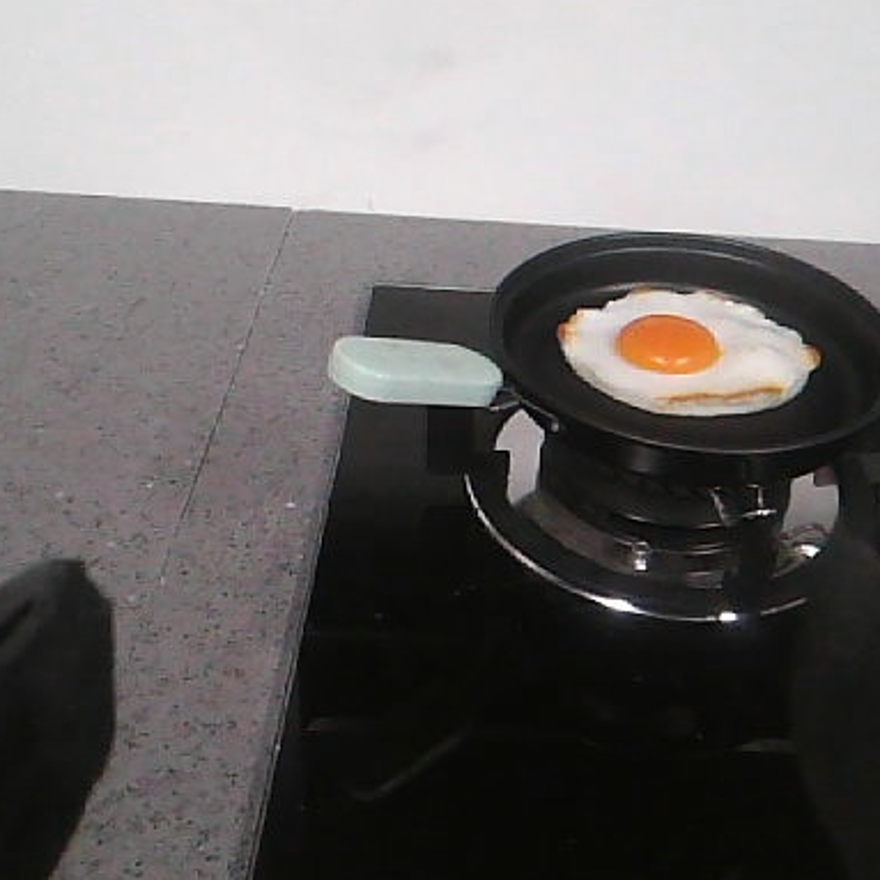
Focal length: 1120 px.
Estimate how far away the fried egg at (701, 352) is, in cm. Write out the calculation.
Actual size: about 10.7 cm
Edge pixels: (560, 346), (820, 358)
Size in the image = sqrt((820 - 560)^2 + (358 - 346)^2) = 260 px
Distance from the camera = focal length * actual size / size in the image = 1120 * 10.7 / 260 = 46.1 cm
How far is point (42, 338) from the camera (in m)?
0.585
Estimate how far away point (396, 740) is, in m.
0.385
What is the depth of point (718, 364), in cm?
45.4
